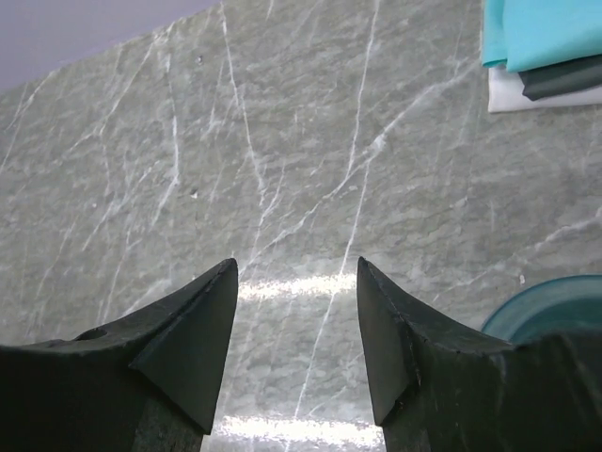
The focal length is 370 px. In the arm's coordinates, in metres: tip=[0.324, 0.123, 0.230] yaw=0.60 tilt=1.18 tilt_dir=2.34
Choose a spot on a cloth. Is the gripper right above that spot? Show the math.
Cloth: at (506, 98)
Where the gripper would land: (396, 302)
Offset right in the picture: about 0.116 m
Offset up in the picture: about 0.181 m
Picture right, in the arm's axes = (cos(yaw), sin(yaw)) = (cos(0.60), sin(0.60)) = (0.825, 0.565)
Picture up, in the arm's axes = (-sin(yaw), cos(yaw)) = (-0.565, 0.825)
Move = offset right * picture right + offset up * picture up = 0.116 * (0.825, 0.565) + 0.181 * (-0.565, 0.825) = (-0.007, 0.215) m
Goal = tip + move = (0.324, 0.123) + (-0.007, 0.215) = (0.317, 0.338) m
Distance to move = sqrt((-0.007)^2 + 0.215^2) = 0.215 m
Lined up (within 0.02 m)? 0.215 >= 0.02, so no
